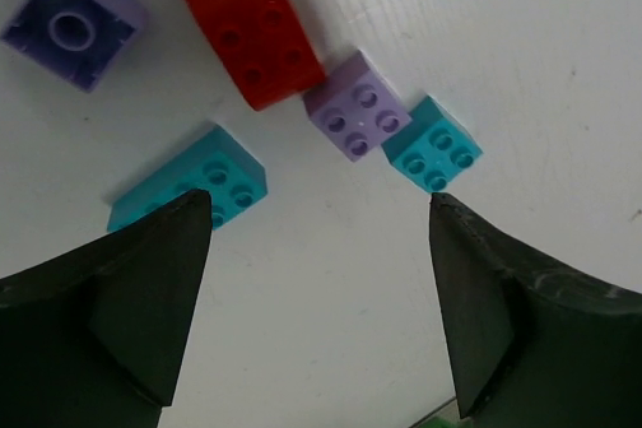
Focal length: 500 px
Determine whether the light purple brick at pixel (358, 106) is narrower than 7.6cm.
1) No 2) Yes
2
The red brick at pixel (250, 21) and the small cyan brick at pixel (432, 143): which one is nearer to the camera?
1) the small cyan brick 2) the red brick
2
Next, the distance between the light purple brick at pixel (358, 106) and the red brick at pixel (250, 21).
1) 8cm 2) 5cm 3) 3cm
2
Is it the light purple brick at pixel (358, 106) or the overturned purple brick at pixel (71, 21) that's closer to the camera?
1) the light purple brick 2) the overturned purple brick
2
